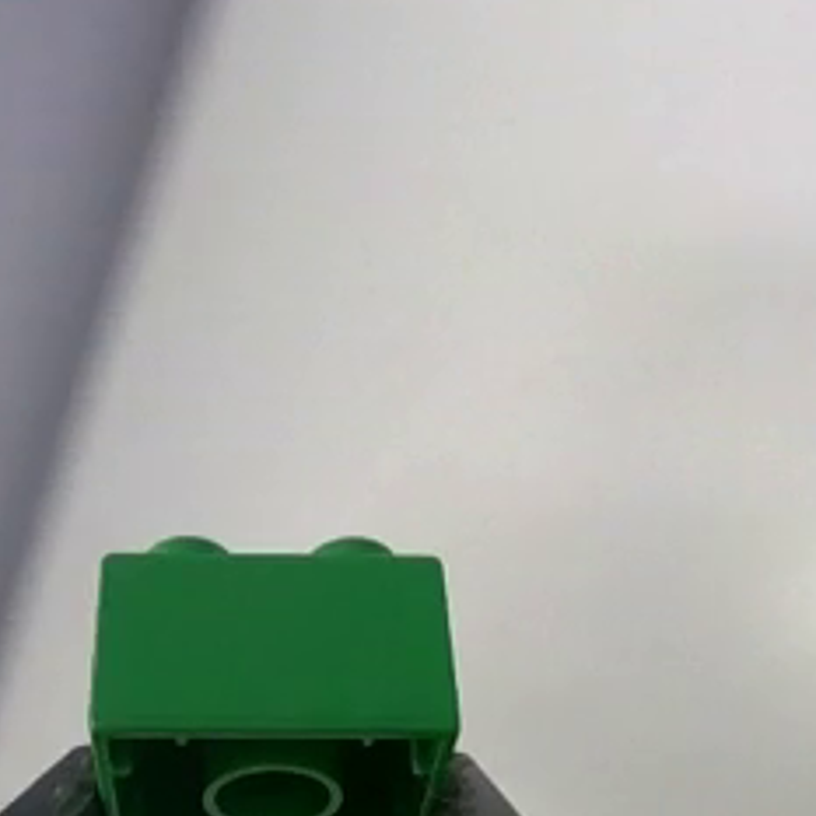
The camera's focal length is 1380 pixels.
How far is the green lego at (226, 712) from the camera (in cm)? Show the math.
Actual size ≈ 3.2 cm
Edge pixels: (92, 712), (457, 712)
Apparent size = 457 − 92 = 365 px
Distance from the camera = focal length × actual size / apparent size = 1380 × 3.2 / 365 = 12.1 cm
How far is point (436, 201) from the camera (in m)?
0.570
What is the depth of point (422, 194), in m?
0.579
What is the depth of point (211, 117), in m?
0.759
